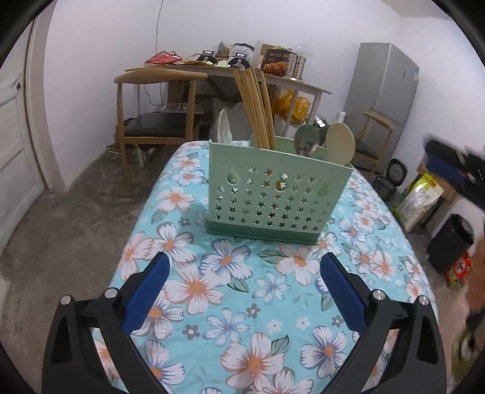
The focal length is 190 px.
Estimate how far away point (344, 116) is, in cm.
188.7
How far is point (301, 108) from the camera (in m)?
1.725
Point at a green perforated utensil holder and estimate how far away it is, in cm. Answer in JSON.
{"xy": [282, 196], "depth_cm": 23.8}
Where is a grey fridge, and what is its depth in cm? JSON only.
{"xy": [381, 96], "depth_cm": 131.0}
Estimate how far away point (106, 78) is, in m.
0.999
